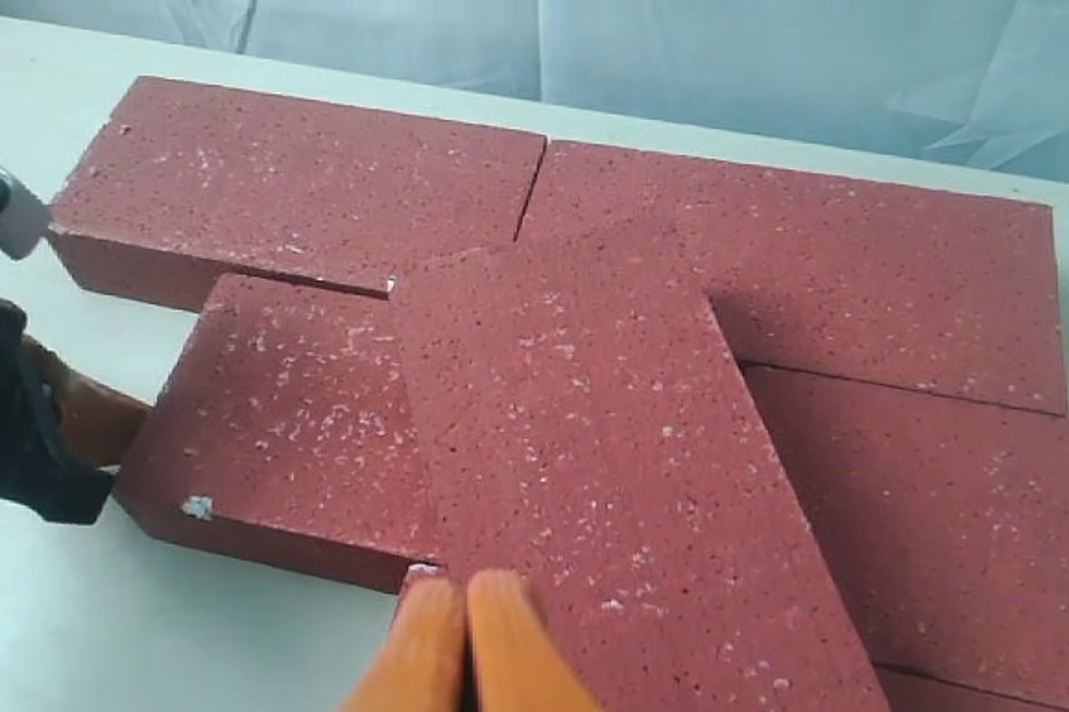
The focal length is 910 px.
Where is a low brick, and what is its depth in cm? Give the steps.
Position in the image: (276, 452)
Opposite edges: (267, 562), (328, 293)
Size in the image = √((328 - 267)² + (562 - 293)²) = 276 px
Physical size ≈ 12.4 cm
Distance = focal length × physical size / size in the image = 910 × 12.4 / 276 = 40.9 cm
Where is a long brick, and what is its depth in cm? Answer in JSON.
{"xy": [599, 450], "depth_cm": 30.9}
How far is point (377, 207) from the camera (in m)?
0.445
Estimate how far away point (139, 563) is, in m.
0.405
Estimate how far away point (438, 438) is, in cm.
31.7
